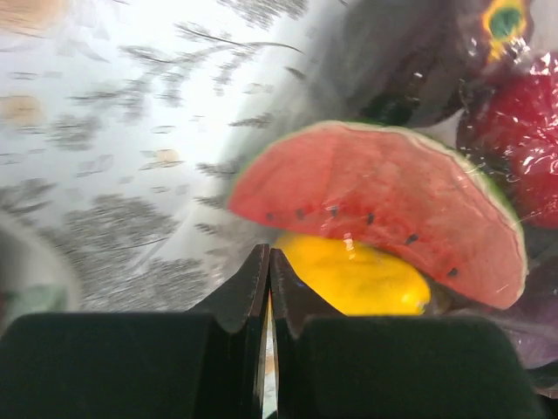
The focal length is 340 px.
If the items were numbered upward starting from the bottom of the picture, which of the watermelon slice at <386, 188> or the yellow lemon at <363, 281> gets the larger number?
The watermelon slice.
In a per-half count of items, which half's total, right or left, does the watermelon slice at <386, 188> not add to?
Left.
